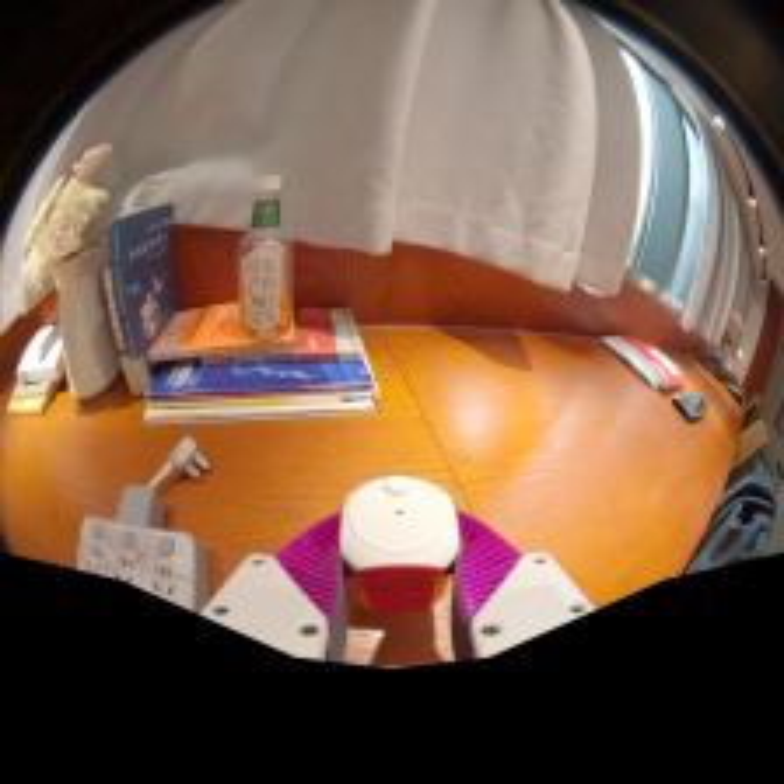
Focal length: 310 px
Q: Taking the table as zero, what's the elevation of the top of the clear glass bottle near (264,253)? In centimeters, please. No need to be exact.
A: about 24 centimeters
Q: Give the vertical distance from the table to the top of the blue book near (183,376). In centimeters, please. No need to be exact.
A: about 3 centimeters
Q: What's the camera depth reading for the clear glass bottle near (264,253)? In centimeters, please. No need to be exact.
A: about 29 centimeters
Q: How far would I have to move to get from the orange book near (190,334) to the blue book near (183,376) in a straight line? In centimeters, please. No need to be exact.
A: about 7 centimeters
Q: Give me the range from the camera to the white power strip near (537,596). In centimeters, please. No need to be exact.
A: about 7 centimeters
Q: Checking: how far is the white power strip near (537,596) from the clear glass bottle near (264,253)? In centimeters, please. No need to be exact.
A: about 36 centimeters
